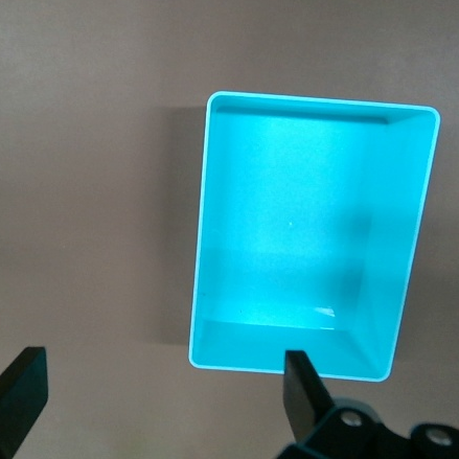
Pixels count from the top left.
(1) Camera distance of the turquoise bin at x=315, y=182?
Solution: Its depth is about 20.8 in.
(2) Left/right offset of the turquoise bin with respect to the end effector?
Solution: Looks like 6.7 in to the right.
(3) in the cam frame, jaws up or down toward the turquoise bin
Solution: Up, in its own frame.
